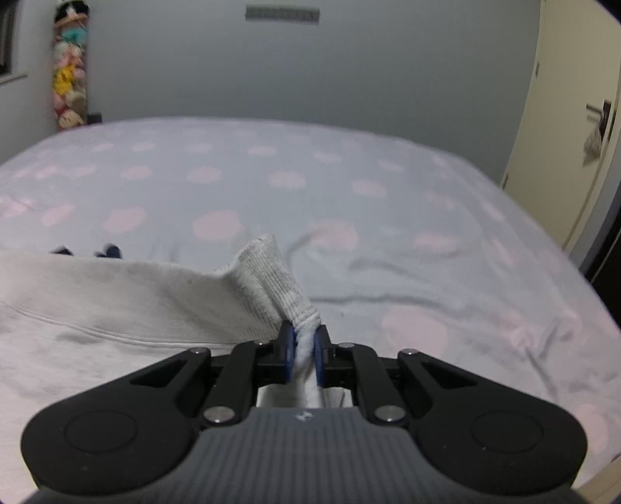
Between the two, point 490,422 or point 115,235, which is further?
point 115,235

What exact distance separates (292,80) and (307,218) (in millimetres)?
1387

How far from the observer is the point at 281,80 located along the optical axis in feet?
4.482

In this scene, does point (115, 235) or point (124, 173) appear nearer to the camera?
point (115, 235)

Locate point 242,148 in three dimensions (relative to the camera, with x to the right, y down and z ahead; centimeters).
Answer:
(-12.5, -22.0, 54.2)

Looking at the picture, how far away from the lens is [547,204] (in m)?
1.197

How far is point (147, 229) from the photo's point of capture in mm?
287

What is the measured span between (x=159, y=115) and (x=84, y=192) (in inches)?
58.23

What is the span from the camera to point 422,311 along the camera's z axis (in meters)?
0.234

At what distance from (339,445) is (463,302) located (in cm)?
25.0

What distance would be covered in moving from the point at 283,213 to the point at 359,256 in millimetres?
110

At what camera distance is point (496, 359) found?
193 millimetres

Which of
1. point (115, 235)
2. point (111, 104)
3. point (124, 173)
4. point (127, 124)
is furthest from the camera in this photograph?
point (111, 104)

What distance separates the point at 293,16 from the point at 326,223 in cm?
150.9

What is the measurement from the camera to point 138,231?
28.3 centimetres

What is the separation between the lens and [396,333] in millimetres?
213

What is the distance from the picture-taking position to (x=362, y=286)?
250mm

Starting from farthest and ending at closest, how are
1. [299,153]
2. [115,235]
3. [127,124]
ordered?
1. [127,124]
2. [299,153]
3. [115,235]

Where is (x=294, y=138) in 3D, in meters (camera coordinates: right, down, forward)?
(-0.023, -0.283, 0.642)

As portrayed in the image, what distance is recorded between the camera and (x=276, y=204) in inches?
14.14

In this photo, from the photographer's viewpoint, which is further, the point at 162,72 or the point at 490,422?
the point at 162,72

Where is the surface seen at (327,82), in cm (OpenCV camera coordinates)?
(12.6, -96.0, 136.9)

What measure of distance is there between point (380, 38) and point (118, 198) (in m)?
1.562
